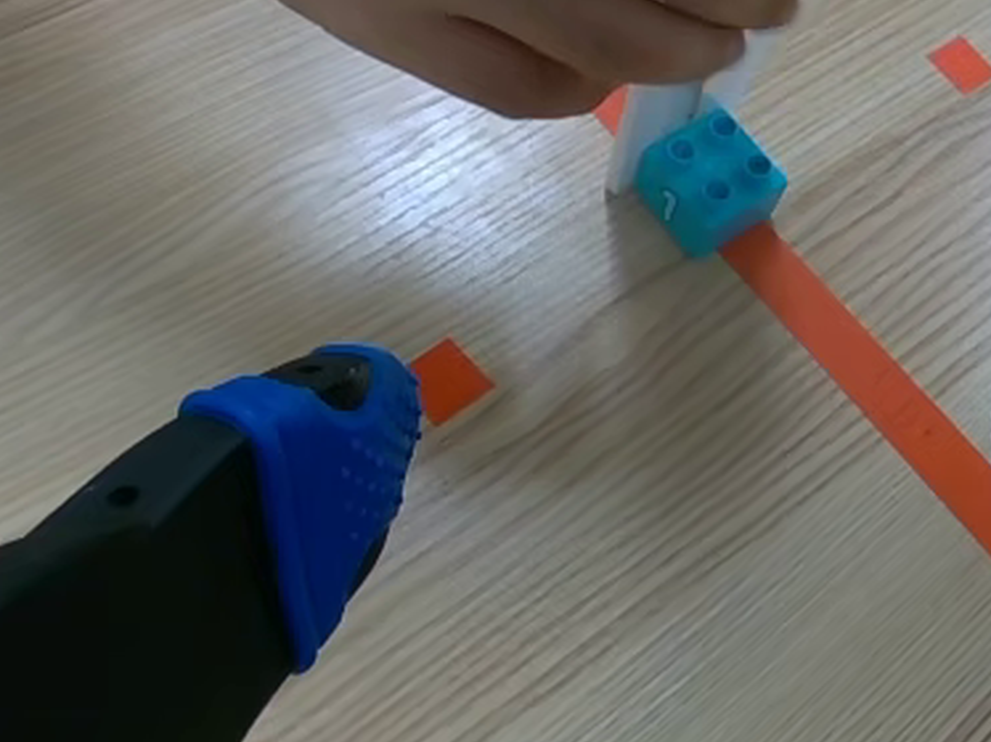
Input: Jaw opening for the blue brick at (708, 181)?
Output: 3.5 cm
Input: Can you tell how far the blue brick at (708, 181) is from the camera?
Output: 29.5 cm
